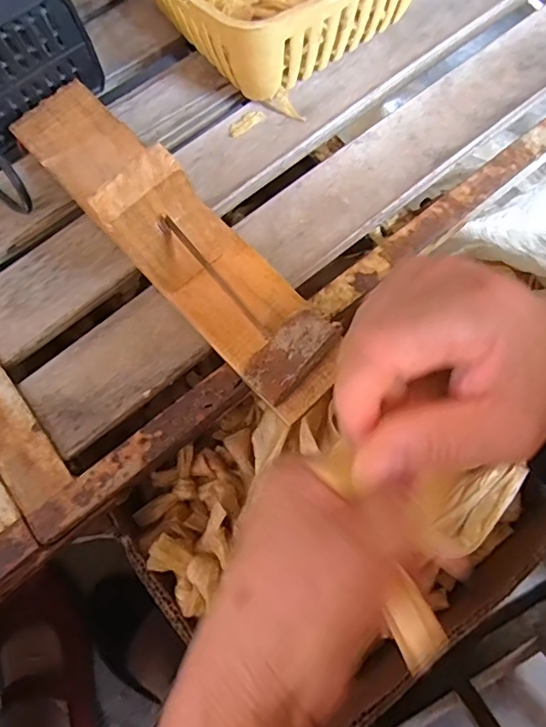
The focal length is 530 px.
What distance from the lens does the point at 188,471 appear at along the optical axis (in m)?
0.418

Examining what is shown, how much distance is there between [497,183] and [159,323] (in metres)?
0.251

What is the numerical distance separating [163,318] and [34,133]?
15.7cm

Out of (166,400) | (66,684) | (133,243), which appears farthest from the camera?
(66,684)

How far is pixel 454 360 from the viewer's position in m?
0.176

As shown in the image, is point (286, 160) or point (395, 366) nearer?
point (395, 366)

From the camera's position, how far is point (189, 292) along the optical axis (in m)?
0.323

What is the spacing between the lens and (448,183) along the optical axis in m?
0.594

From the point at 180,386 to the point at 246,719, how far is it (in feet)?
0.987

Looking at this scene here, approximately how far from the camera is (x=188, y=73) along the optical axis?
38.4cm

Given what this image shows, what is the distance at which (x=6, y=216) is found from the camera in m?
0.364

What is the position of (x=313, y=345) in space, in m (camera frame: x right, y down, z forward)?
(0.023, -0.011, 0.302)

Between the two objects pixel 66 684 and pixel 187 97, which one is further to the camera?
pixel 66 684

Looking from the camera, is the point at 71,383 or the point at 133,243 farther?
the point at 71,383

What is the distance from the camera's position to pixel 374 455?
0.179 metres

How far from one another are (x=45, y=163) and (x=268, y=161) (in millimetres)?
150

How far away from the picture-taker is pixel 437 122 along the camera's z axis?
368 millimetres

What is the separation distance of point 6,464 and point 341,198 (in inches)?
10.64

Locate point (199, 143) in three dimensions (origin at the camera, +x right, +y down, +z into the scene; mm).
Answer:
(-52, -159, 367)

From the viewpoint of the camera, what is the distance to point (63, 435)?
13.09 inches

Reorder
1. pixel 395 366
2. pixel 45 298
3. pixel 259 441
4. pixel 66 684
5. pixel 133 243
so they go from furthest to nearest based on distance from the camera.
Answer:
pixel 66 684
pixel 259 441
pixel 45 298
pixel 133 243
pixel 395 366

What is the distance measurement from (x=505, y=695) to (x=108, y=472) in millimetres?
551

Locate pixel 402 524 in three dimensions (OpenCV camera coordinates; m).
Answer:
(0.046, 0.056, 0.198)
